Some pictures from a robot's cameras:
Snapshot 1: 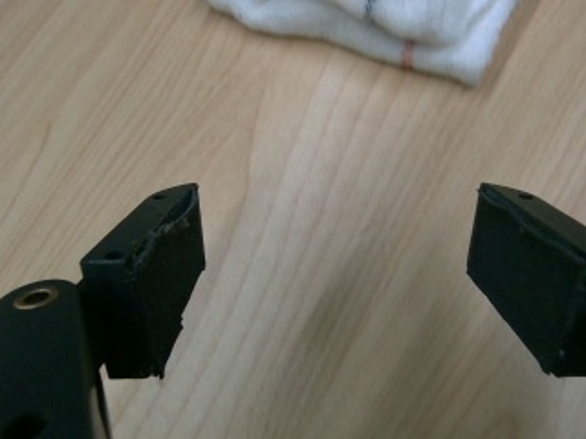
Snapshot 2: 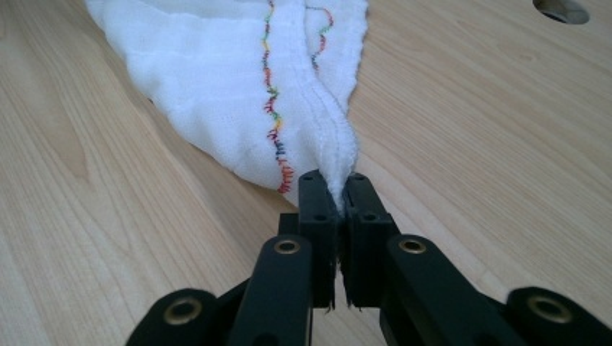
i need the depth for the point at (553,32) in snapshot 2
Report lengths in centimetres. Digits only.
26.8

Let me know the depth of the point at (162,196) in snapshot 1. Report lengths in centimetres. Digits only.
9.5

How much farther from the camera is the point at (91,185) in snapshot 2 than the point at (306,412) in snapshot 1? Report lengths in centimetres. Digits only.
3.3

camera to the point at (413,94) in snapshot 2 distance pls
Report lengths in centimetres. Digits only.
21.3

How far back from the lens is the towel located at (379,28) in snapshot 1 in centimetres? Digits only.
15.6

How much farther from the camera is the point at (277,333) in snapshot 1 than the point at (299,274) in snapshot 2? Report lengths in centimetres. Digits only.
7.6

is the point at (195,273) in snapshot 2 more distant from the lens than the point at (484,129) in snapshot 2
no

